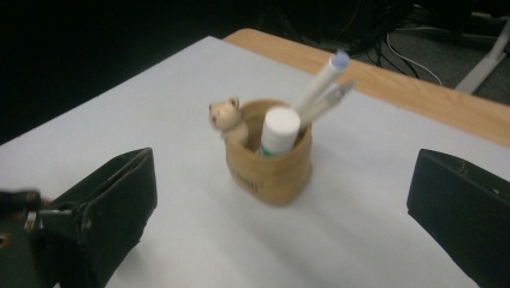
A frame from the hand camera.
the white tube maximum length = 0.037 m
the white tube grasp width = 0.026 m
the wooden pen holder-the white tube closer to camera = The white tube
point-to-point distance the white tube located at (277, 131)–the wooden pen holder located at (268, 169) = 0.041 m
